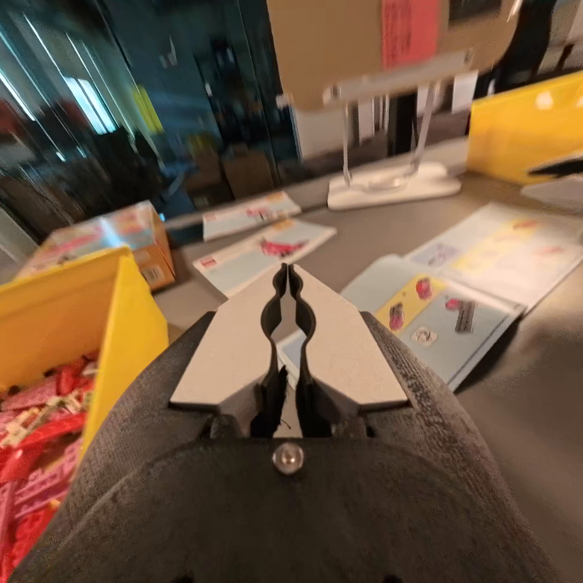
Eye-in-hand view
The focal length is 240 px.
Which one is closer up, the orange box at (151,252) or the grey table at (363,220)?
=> orange box
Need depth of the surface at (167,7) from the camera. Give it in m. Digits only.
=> 3.54
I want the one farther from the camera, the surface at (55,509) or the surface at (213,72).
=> surface at (213,72)
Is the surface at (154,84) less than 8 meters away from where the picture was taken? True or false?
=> True
